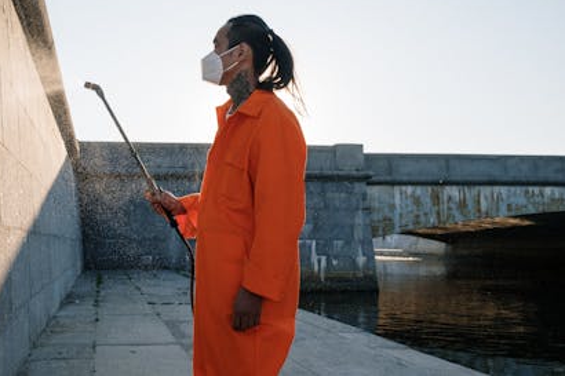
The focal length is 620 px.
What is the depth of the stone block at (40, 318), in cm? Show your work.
Edges: (47, 290), (33, 340)
Actual size ~ 38.2 cm
Apparent size = sqrt((47 - 33)**2 + (340 - 290)**2) = 52 px
Distance = focal length * actual size / apparent size = 620 * 38.2 / 52 = 455.5 cm
